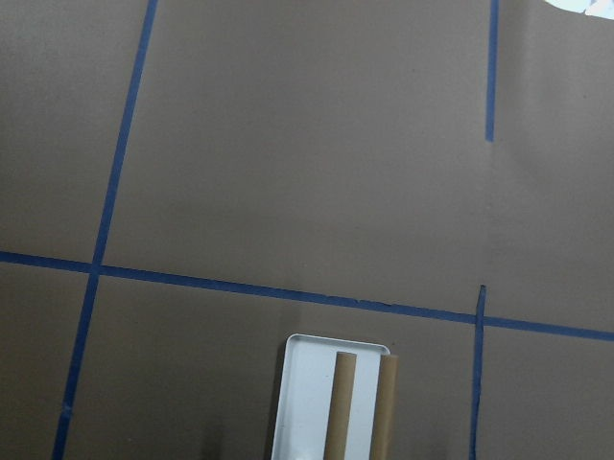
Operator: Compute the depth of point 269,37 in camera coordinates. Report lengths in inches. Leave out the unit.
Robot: 20.1
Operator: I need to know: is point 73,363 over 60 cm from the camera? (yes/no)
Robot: no
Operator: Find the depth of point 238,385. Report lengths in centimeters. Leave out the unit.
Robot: 44.1
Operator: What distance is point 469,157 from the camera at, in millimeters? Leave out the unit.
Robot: 512
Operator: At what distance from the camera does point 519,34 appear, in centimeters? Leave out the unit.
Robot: 54.8
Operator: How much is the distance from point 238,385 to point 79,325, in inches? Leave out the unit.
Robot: 6.5
